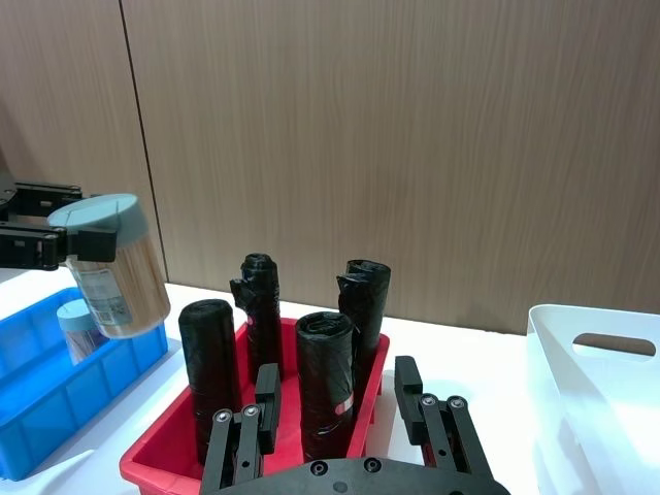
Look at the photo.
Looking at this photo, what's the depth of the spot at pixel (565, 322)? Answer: 429 millimetres
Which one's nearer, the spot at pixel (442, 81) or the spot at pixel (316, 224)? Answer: The spot at pixel (442, 81)
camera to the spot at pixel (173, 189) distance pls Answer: 675 millimetres
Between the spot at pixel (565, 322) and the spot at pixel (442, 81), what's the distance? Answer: 308 millimetres
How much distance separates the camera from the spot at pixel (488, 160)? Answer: 502 millimetres
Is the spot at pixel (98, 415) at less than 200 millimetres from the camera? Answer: No
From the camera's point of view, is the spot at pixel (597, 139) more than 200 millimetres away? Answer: Yes
